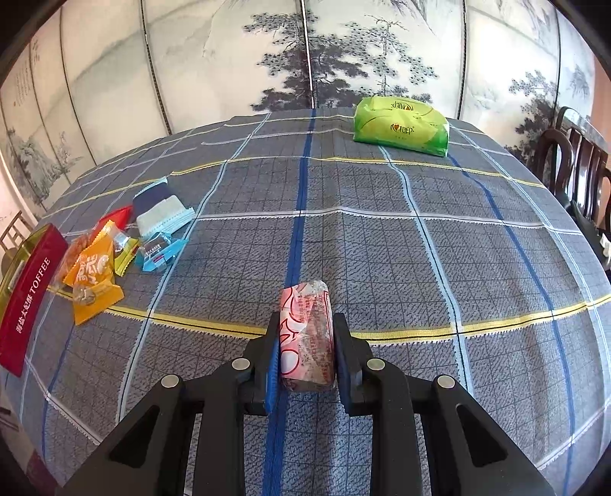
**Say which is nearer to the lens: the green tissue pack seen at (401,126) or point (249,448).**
point (249,448)

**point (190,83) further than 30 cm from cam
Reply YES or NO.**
YES

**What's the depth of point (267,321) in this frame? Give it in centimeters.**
approx. 14 cm

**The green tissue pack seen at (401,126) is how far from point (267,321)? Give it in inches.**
approx. 11 in

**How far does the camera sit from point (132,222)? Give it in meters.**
approx. 0.23 m

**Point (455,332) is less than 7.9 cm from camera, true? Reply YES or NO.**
NO

